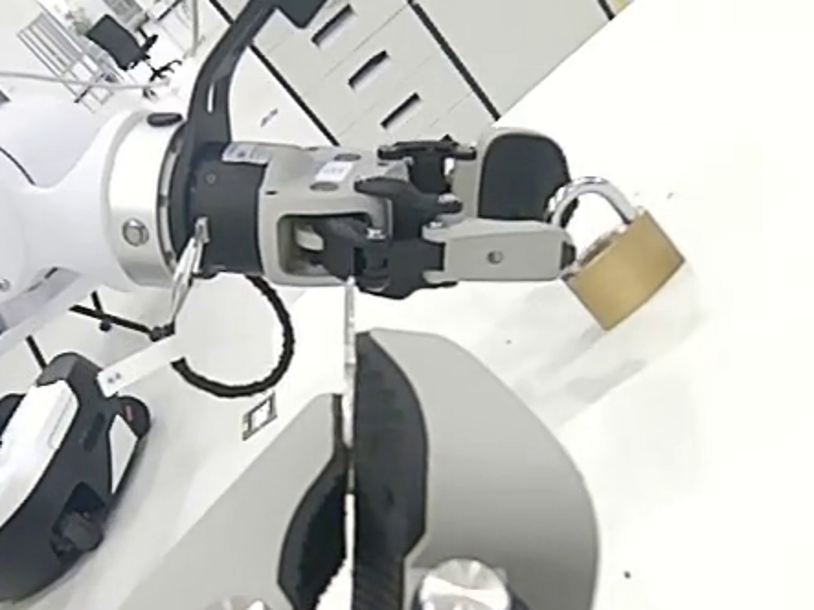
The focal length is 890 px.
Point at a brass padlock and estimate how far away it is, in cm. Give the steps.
Location: (631, 263)
Opposite edges: (564, 278), (644, 213)
Span in pixels = √((644 - 564)² + (278 - 213)²) = 103 px
Actual span ≈ 3.9 cm
Depth = focal length × actual span / span in pixels = 890 × 3.9 / 103 = 33.7 cm
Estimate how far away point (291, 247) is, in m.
0.35
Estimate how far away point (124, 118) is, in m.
0.37
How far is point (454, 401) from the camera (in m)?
0.11
